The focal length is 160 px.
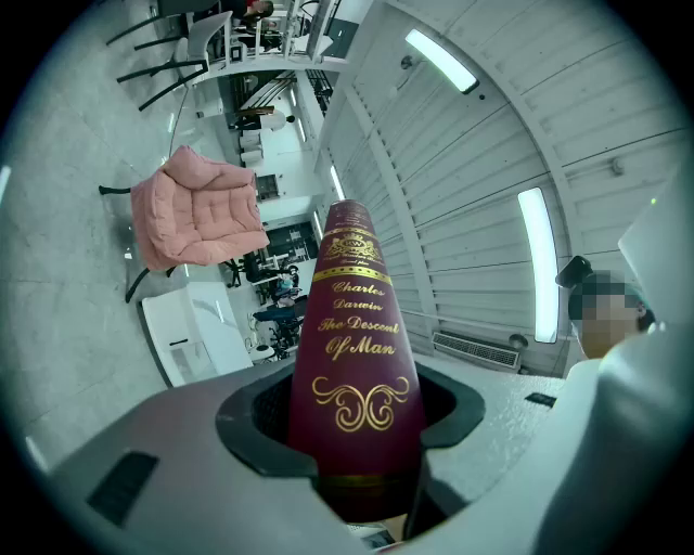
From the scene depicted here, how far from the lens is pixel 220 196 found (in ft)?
3.05

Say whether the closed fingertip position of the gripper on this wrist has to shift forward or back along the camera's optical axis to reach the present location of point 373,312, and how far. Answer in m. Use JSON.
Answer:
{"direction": "back", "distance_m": 0.028}

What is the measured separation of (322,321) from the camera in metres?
0.08

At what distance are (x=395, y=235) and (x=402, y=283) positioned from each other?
3.122 feet

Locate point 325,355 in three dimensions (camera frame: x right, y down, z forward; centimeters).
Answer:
(-1.0, 3.4, 6.7)

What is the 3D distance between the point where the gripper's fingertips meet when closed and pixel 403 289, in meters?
3.31

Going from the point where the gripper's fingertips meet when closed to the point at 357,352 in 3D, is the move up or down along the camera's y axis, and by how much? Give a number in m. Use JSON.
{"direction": "up", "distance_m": 0.021}

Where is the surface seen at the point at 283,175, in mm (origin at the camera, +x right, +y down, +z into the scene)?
(-2103, -3313, 4622)

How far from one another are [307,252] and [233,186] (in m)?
4.34

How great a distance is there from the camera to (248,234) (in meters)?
1.12

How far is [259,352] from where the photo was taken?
6.518 ft

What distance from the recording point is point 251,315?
280.8 centimetres

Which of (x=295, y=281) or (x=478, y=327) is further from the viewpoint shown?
(x=295, y=281)

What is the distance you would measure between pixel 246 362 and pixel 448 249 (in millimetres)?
2592

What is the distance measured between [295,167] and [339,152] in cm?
186.5

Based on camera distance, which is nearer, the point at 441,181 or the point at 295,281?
the point at 441,181

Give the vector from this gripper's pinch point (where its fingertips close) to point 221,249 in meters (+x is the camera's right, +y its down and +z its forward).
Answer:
(-0.756, -0.214, 0.714)

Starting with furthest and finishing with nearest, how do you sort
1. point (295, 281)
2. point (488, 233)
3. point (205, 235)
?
point (295, 281), point (488, 233), point (205, 235)

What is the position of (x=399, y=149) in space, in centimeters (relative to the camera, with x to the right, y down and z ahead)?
(80.1, -201.5, 213.5)

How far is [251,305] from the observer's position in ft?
10.60

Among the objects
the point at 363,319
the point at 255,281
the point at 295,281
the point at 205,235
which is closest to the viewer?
the point at 363,319

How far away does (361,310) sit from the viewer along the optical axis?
0.270ft

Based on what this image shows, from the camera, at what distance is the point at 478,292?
5.861 feet

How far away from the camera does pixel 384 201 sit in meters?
2.90

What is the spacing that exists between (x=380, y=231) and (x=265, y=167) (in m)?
4.42

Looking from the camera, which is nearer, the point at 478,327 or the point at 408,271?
the point at 478,327

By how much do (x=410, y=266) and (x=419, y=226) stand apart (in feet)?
2.47
